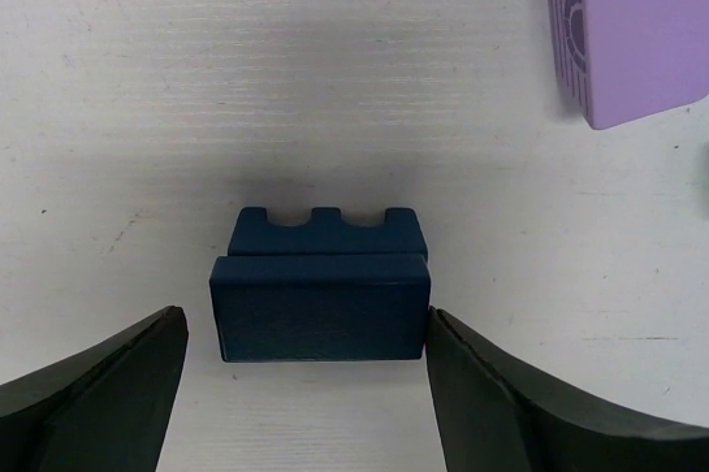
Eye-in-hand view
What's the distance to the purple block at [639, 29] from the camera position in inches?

4.8 in

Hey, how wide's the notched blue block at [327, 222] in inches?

2.3 in

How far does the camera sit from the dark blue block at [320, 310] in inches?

5.6 in

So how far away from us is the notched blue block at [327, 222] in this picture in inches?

6.4 in

